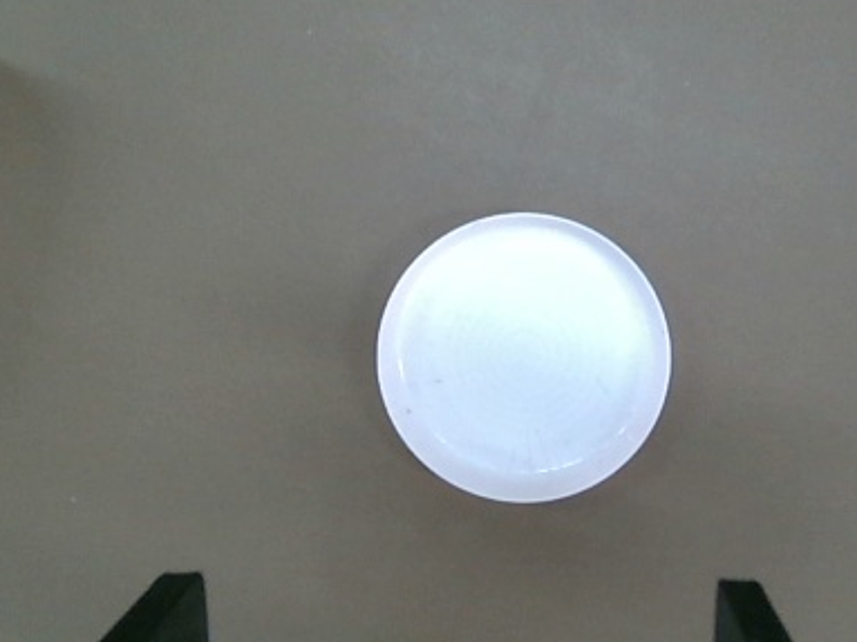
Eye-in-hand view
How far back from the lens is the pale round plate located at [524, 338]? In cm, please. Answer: The pale round plate located at [524, 338] sits about 56.1 cm away.
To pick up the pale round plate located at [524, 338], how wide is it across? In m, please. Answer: Probably around 0.186 m.
